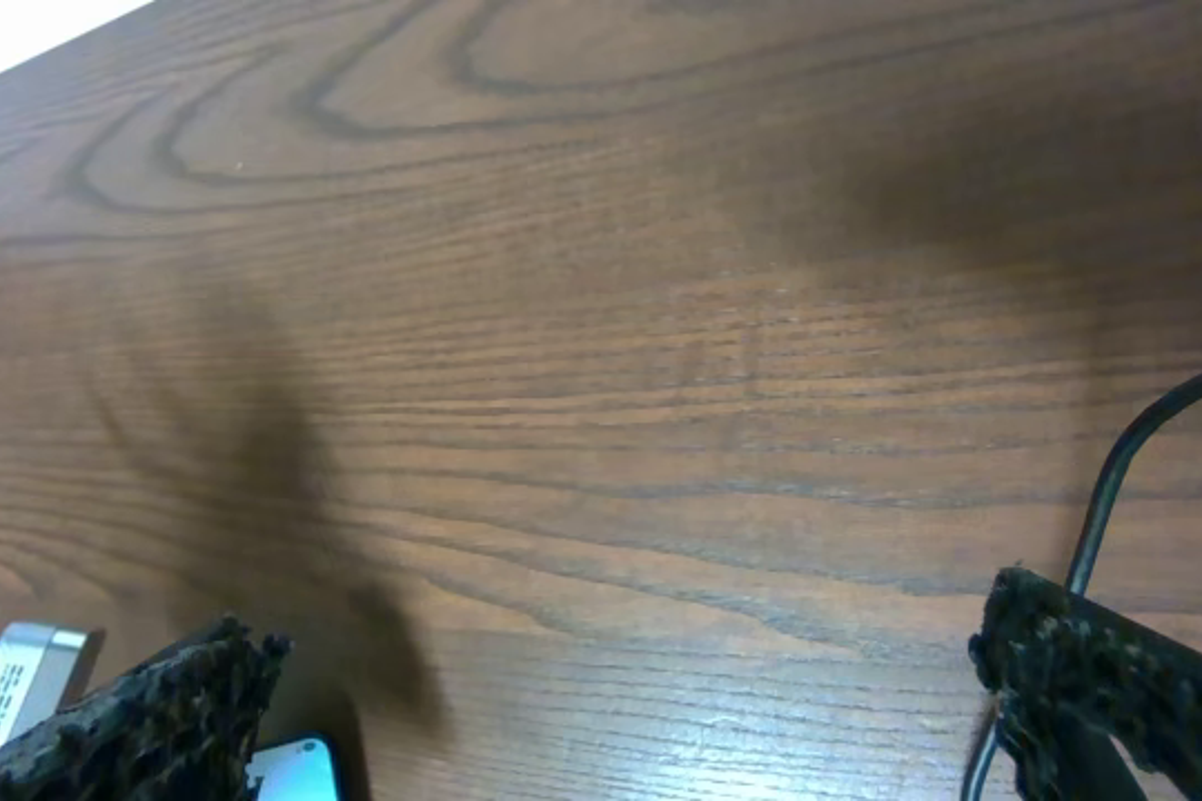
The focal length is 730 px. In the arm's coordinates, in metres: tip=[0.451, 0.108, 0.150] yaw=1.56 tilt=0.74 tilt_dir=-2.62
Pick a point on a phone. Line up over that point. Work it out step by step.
Phone: pixel (294, 766)
Going straight down, the gripper lands at: (796, 589)
Offset right in the image ≈ -0.203 m
Offset up in the image ≈ -0.078 m
Image right, in the arm's axes = (cos(yaw), sin(yaw)) = (cos(1.56), sin(1.56)) = (0.011, 1.000)
Image up, in the arm's axes = (-sin(yaw), cos(yaw)) = (-1.000, 0.011)
Move = offset right * image right + offset up * image up = -0.203 * (0.011, 1.000) + (-0.078) * (-1.000, 0.011) = (0.076, -0.204) m
Target = tip + move = (0.451, 0.108) + (0.076, -0.204) = (0.527, -0.096) m
Length of the move = sqrt(0.076^2 + (-0.204)^2) = 0.218 m
Already lined up (within 0.02 m)? 0.218 >= 0.02, so no
